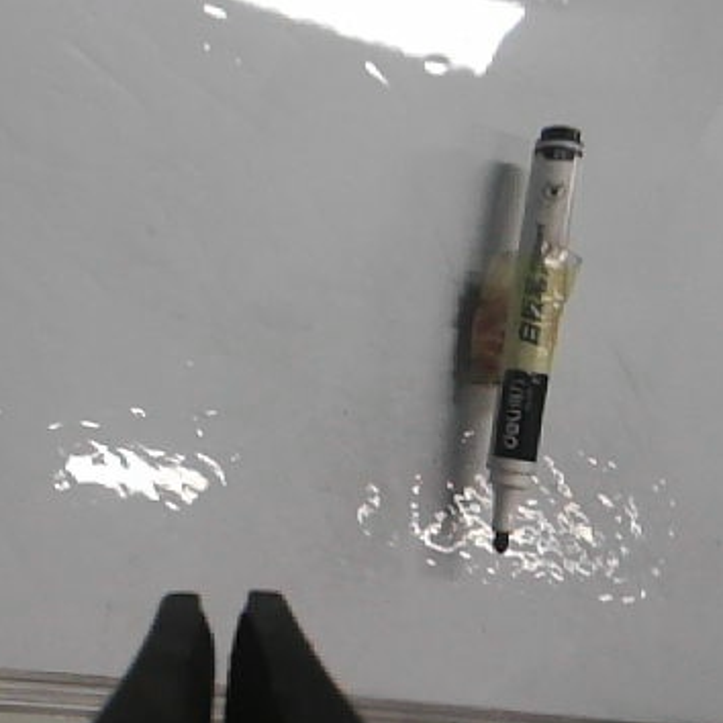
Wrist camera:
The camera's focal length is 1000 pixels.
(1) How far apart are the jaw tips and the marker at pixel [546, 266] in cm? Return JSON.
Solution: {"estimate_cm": 23.2}
